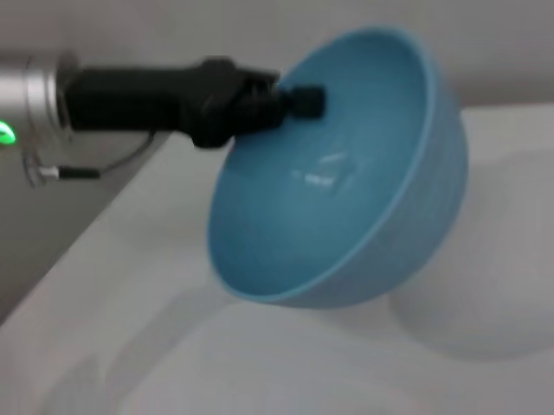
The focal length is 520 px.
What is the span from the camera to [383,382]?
34.7 centimetres

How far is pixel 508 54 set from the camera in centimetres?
44.3

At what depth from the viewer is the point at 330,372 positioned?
0.375 m

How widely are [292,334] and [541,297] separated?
0.604 feet

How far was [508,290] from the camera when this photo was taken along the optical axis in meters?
0.340

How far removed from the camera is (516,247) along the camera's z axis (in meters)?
0.357

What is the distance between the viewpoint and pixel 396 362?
1.152 feet

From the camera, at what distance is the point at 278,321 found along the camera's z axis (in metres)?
0.437

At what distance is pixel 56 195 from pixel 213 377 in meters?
0.924

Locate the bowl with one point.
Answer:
[346, 191]

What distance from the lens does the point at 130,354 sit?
0.522m

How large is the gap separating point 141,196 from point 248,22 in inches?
12.10

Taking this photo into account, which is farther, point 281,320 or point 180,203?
point 180,203

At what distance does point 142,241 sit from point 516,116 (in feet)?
1.472

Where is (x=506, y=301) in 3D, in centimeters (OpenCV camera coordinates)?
(14.2, 5.9, 33.5)

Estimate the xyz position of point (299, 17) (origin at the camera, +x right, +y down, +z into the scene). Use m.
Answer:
(0.016, -0.194, 0.535)

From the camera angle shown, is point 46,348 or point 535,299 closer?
point 535,299

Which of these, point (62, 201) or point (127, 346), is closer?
point (127, 346)
